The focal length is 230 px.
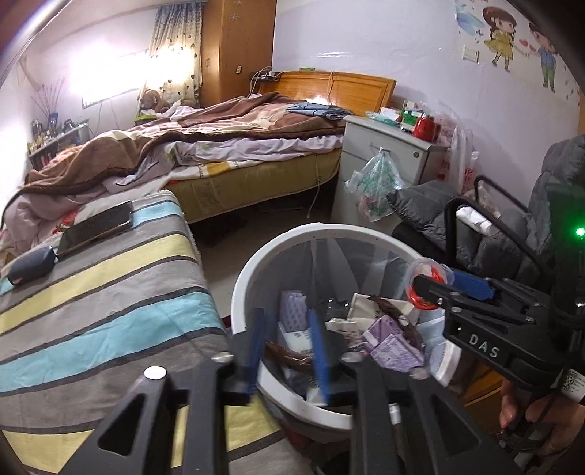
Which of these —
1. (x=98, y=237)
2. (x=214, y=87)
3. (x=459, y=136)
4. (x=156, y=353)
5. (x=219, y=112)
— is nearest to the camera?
(x=156, y=353)

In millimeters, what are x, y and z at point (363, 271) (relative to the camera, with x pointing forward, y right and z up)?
(312, 105, -22)

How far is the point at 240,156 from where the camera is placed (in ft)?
2.537

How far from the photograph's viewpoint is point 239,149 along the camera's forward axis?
781 mm

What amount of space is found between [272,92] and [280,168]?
98.6 centimetres

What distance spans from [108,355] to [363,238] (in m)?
0.322

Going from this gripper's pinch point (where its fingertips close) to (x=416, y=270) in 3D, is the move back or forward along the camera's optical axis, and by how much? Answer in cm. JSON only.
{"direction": "forward", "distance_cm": 3.7}

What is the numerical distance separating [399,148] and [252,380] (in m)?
0.852

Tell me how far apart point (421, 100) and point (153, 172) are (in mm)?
1299

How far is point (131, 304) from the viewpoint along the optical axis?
180mm

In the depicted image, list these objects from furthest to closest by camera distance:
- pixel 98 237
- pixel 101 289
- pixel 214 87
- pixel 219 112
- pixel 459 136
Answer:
1. pixel 214 87
2. pixel 219 112
3. pixel 459 136
4. pixel 98 237
5. pixel 101 289

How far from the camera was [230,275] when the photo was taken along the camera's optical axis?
2.889ft

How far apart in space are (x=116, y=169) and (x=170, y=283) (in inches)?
27.80

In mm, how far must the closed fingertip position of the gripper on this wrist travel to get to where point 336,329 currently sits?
92

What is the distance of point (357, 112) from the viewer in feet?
3.575

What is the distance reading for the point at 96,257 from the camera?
0.735 feet

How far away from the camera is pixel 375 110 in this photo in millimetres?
993

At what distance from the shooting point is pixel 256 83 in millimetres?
1605

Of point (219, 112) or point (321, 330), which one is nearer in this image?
point (321, 330)

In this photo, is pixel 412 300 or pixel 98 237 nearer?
pixel 412 300

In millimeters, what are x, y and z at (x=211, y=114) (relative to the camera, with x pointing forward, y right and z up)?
(1321, -568, 1030)

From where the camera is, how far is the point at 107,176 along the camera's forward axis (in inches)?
22.45

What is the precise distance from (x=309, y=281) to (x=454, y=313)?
0.715 feet

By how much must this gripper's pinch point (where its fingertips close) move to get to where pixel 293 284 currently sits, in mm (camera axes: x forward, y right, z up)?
(157, 4, -1)

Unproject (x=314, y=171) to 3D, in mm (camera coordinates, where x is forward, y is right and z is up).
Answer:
(917, 104, 365)

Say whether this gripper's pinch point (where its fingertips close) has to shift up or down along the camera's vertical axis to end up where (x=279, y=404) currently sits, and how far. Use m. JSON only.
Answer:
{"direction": "down", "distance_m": 0.071}

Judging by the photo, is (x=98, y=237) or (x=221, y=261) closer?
(x=98, y=237)
